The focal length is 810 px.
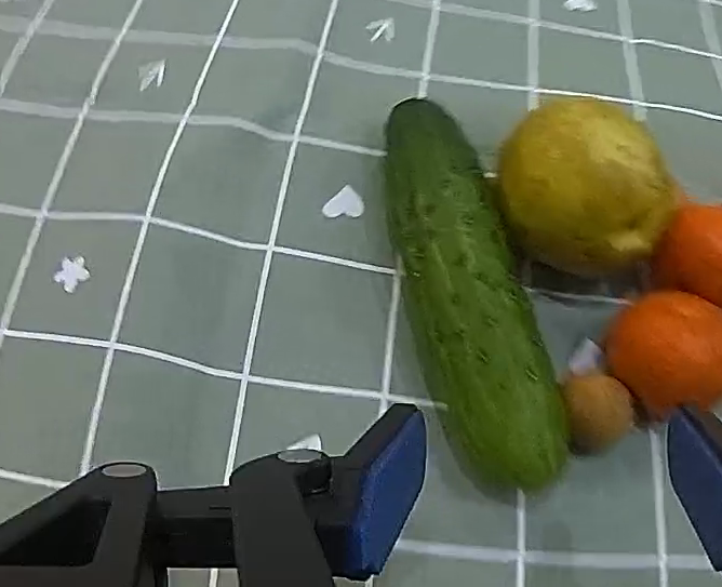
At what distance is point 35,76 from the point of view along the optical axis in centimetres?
32.5

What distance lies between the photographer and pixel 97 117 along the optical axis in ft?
1.031

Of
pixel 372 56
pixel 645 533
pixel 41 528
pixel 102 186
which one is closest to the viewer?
pixel 41 528

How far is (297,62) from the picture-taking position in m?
0.334

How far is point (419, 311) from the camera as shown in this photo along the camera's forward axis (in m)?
0.261

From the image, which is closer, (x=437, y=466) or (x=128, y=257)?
(x=437, y=466)

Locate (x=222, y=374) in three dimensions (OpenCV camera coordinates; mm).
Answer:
(-47, 27, 266)

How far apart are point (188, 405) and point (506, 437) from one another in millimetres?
103

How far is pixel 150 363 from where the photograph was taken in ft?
0.863

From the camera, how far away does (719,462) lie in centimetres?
10.5

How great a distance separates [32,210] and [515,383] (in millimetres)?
191

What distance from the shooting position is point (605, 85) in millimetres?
340

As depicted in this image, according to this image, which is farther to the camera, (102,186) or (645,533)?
(102,186)

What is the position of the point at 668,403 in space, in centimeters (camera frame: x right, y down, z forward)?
(9.8, 3.7, 24.6)

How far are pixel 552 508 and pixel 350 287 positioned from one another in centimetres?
10.3

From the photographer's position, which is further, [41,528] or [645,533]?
[645,533]

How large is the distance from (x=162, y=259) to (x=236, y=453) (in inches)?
2.92

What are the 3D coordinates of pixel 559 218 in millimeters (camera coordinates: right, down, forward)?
(64, -24, 253)

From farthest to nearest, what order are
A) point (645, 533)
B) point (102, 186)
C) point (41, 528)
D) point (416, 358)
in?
point (102, 186) → point (416, 358) → point (645, 533) → point (41, 528)

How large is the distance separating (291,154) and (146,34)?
9.8 centimetres

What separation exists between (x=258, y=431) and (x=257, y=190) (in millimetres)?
92

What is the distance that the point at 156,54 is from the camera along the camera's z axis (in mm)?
333

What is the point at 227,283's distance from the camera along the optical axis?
281 mm
